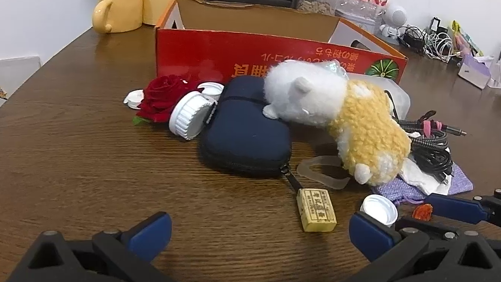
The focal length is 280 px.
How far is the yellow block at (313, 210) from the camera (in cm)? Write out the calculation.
Actual span ≈ 2.4 cm
Edges: (299, 214), (332, 206)
Span in pixels = sqrt((332 - 299)^2 + (214 - 206)^2) = 34 px
Distance = focal length * actual span / span in pixels = 280 * 2.4 / 34 = 19.8 cm
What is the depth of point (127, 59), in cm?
36.6
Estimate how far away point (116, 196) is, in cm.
17.9
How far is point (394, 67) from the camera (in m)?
0.345
